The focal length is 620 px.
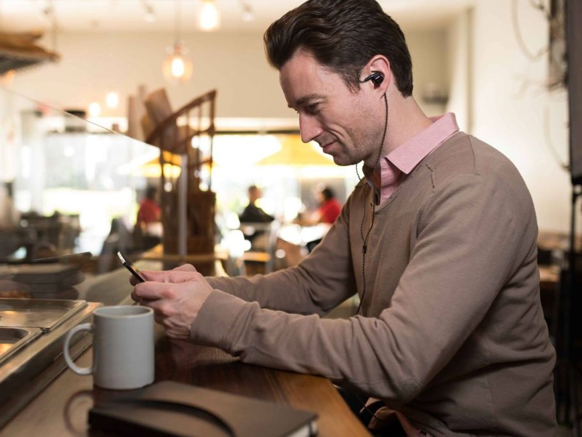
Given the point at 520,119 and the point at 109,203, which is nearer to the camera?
the point at 109,203

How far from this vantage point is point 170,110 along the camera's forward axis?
2.19 metres

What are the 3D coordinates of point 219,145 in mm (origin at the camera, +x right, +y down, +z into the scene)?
(-1130, -1140, 9727)

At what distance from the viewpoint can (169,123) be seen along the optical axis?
7.13 feet

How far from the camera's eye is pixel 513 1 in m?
5.95

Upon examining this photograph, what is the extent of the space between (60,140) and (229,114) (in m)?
6.76

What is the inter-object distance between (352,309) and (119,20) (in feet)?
18.7

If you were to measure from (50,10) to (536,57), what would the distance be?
14.7 feet

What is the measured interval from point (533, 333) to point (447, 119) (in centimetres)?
40

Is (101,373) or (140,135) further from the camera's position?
(140,135)

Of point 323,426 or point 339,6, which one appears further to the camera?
point 339,6

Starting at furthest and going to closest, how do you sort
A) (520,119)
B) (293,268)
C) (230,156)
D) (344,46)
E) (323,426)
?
(230,156)
(520,119)
(293,268)
(344,46)
(323,426)

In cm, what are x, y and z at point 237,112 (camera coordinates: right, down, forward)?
(-74, -145, 851)

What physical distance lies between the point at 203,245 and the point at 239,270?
27.6 inches

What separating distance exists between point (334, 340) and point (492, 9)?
674cm

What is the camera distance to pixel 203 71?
8.46 metres

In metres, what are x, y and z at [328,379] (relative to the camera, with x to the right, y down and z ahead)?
(0.05, 0.20, 0.79)

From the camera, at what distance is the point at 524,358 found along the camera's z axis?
968 mm

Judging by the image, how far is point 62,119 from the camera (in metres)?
1.75

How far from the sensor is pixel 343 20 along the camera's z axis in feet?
3.47

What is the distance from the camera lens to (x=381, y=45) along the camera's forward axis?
3.63 ft

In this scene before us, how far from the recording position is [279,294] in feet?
4.10

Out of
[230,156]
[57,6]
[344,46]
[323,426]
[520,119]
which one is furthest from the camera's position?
[230,156]
